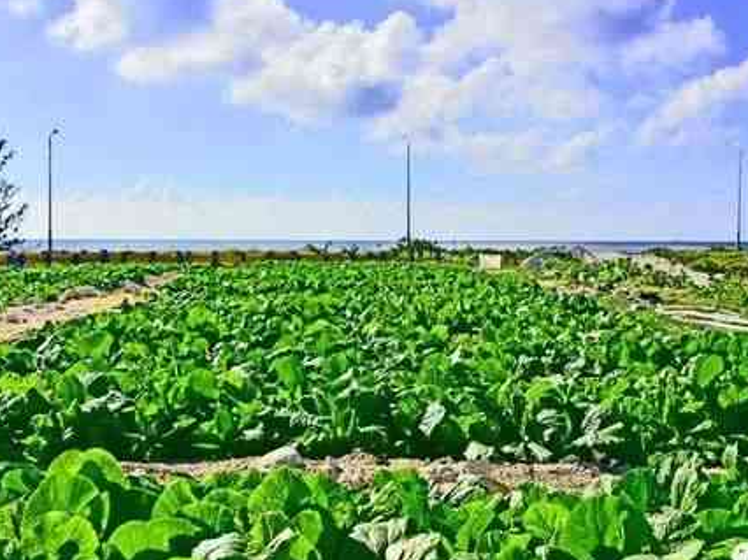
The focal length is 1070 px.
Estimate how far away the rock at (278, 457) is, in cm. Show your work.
Endpoints: (257, 462), (303, 458)
Real span: about 25.5 cm
Span in the image = sqrt((303 - 257)^2 + (462 - 458)^2) = 46 px
Distance = focal length * real span / span in the image = 1070 * 25.5 / 46 = 593.2 cm
